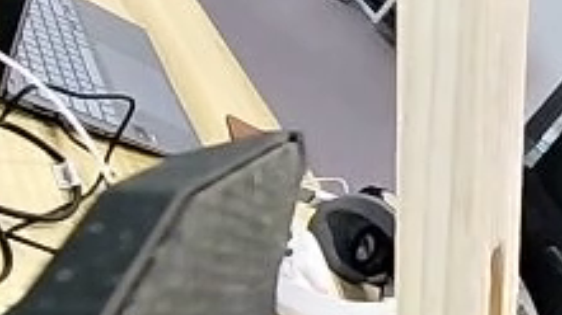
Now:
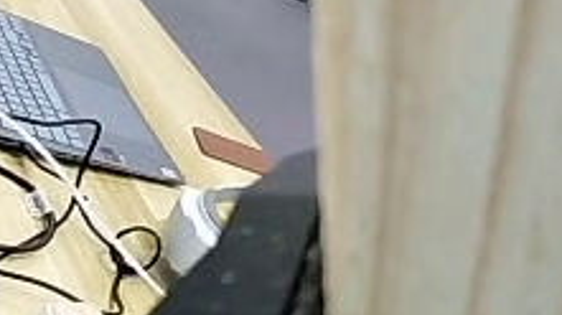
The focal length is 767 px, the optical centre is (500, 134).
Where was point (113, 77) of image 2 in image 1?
[153, 58]
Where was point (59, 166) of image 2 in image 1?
[91, 140]
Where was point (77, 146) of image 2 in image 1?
[110, 121]
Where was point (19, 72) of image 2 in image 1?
[61, 44]
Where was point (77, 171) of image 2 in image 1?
[107, 147]
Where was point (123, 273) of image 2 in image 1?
hidden
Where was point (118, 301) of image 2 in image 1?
hidden
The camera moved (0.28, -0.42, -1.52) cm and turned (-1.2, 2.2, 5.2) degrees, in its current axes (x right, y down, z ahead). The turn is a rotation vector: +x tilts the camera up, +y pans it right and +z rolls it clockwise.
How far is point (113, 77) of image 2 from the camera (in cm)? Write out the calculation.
Match in image 1: (153, 58)
Lens distortion: small
Without the rotation = (153, 58) rotated by (1.2, -2.2, -5.2) degrees = (110, 74)
Disparity in x = 110 - 113 = -3 px, too small to triangulate
Depth by eye: about 104.8 cm
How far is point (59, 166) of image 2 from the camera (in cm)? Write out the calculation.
Match in image 1: (91, 140)
Lens distortion: small
Without the rotation = (91, 140) rotated by (1.2, -2.2, -5.2) degrees = (54, 163)
Disparity in x = 54 - 59 = -5 px, too small to triangulate
Depth by eye: about 79.0 cm
